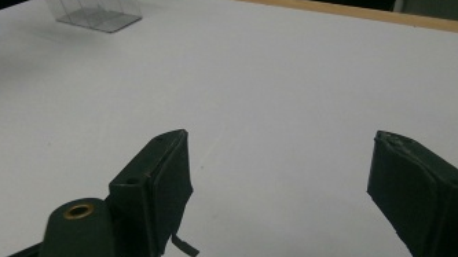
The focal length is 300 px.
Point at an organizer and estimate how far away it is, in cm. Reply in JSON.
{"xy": [90, 3], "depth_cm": 37.0}
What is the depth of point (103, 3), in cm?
36.9
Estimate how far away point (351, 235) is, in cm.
16.2
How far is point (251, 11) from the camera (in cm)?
41.6
